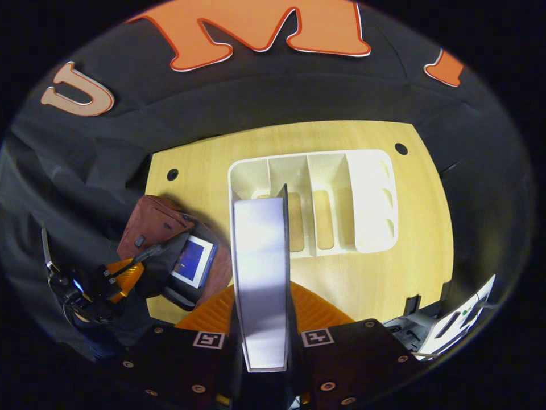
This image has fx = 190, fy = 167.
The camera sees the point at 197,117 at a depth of 42.7 centimetres.
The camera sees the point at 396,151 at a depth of 49.5 centimetres.
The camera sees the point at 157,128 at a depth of 43.9 centimetres.
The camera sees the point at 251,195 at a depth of 50.9 centimetres.
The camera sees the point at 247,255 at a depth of 11.3 centimetres.
